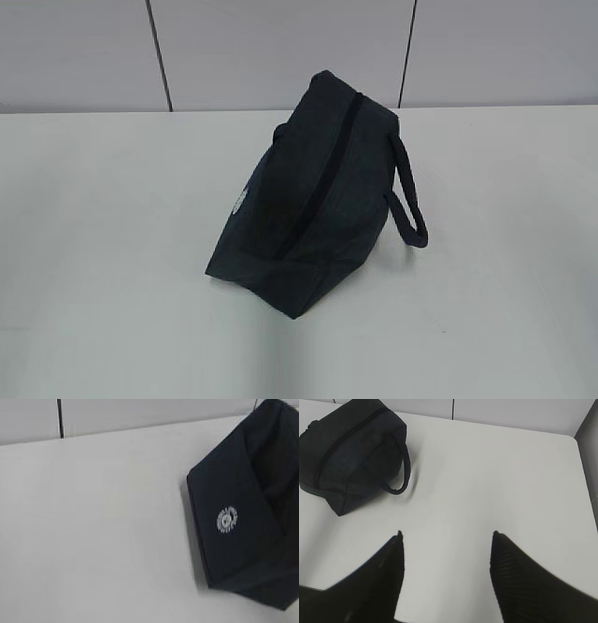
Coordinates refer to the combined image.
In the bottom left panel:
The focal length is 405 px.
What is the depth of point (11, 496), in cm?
67.8
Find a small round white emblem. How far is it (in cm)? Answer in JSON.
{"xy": [227, 518], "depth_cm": 53.7}
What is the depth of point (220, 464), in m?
0.585
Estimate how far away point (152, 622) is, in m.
0.527
